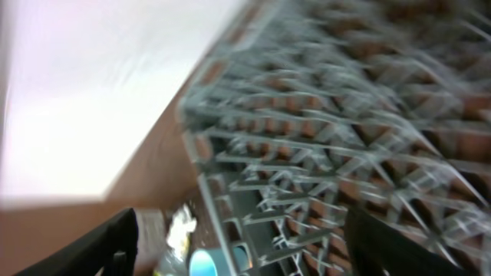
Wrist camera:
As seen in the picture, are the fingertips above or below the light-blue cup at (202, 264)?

above

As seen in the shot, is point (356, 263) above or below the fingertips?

below

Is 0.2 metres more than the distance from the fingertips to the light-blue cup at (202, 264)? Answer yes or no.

no

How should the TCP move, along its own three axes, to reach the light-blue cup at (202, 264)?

left: 0.073 metres, then down: 0.310 metres, then forward: 0.228 metres

